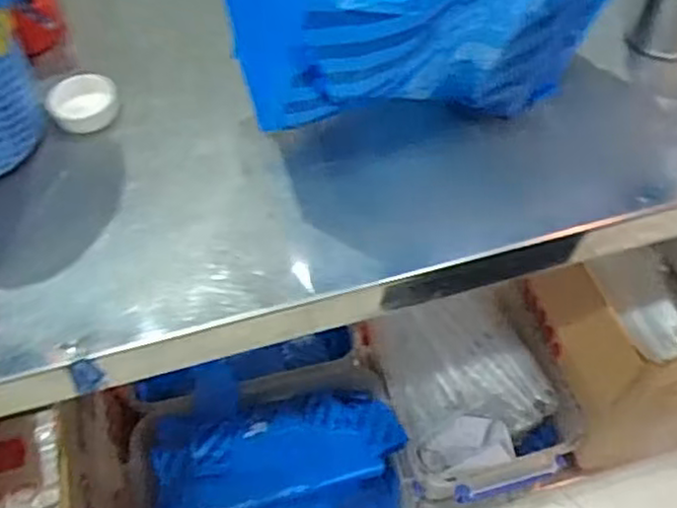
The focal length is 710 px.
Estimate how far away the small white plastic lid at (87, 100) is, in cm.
56.1
